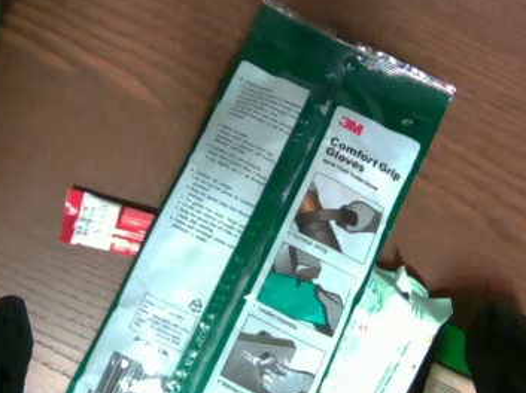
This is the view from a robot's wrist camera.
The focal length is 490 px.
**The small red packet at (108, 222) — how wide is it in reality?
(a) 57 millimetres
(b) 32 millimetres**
(b) 32 millimetres

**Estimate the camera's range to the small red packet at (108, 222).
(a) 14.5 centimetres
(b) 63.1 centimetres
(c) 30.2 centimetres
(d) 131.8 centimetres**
(c) 30.2 centimetres

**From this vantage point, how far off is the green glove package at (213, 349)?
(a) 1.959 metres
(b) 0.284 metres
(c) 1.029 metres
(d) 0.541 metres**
(b) 0.284 metres

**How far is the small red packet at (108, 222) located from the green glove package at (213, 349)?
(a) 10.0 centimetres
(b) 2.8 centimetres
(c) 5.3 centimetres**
(a) 10.0 centimetres

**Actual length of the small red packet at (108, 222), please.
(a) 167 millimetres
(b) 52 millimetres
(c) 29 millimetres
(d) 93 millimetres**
(b) 52 millimetres

